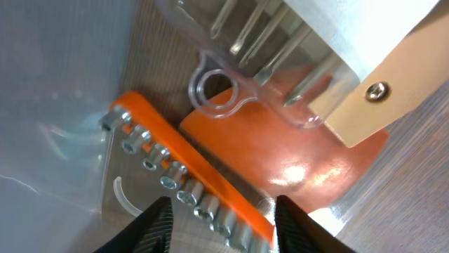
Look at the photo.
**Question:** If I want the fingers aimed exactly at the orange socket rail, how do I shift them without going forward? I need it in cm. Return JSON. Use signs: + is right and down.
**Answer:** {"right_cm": -4.6, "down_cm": -3.4}

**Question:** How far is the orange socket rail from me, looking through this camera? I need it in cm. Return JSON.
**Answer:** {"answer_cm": 11.3}

